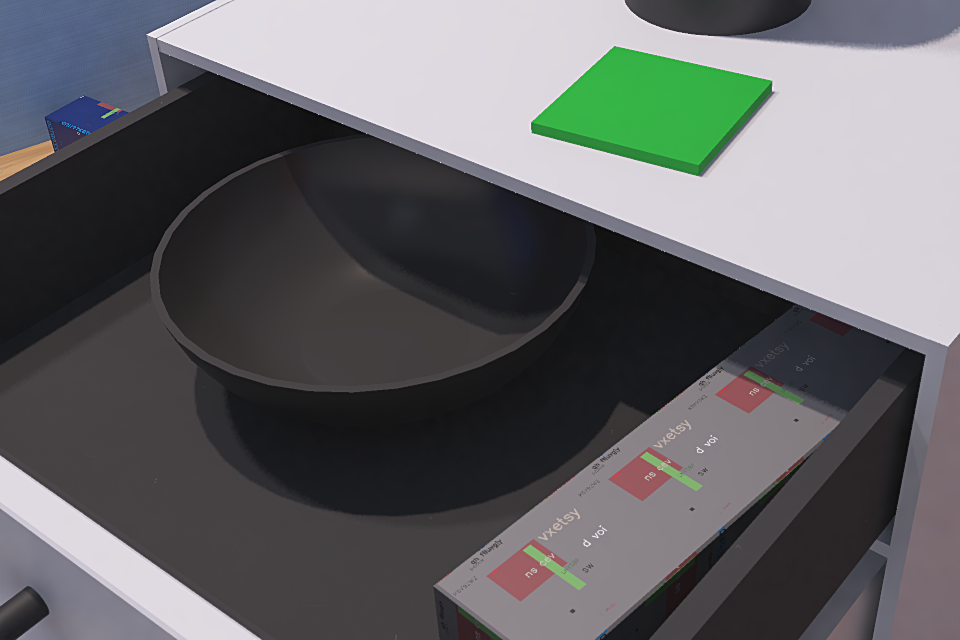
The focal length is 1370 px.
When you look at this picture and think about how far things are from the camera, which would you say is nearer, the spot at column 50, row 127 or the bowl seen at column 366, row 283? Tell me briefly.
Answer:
The bowl seen at column 366, row 283 is closer to the camera.
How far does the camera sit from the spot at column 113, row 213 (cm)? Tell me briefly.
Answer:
The spot at column 113, row 213 sits about 55.3 cm away.
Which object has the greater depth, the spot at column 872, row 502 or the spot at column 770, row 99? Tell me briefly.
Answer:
That's the spot at column 770, row 99.
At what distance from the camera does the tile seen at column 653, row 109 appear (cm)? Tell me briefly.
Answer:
The tile seen at column 653, row 109 sits about 47.8 cm away.
